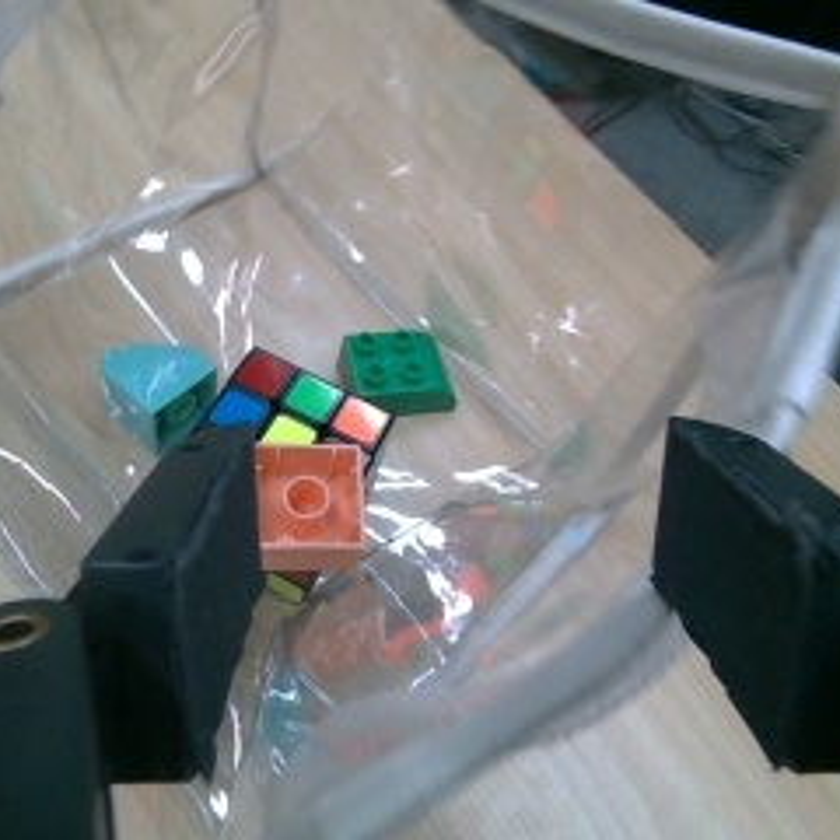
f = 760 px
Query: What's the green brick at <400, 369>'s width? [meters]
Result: 0.046m.
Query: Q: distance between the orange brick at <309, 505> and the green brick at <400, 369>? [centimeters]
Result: 11.2cm.
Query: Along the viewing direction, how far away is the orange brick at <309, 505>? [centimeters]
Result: 21.8cm.
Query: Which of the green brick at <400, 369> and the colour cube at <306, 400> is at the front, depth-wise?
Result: The colour cube.
